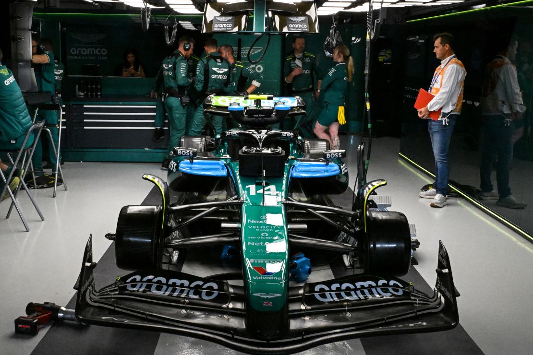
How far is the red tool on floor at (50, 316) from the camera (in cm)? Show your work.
Edges: (14, 329), (74, 310)
Physical size ~ 33.9 cm
Size in pixels = sqrt((74 - 14)**2 + (329 - 310)**2) = 63 px
Focal length ~ 550 px
Distance from the camera = focal length * physical size / size in pixels = 550 * 33.9 / 63 = 296.0 cm
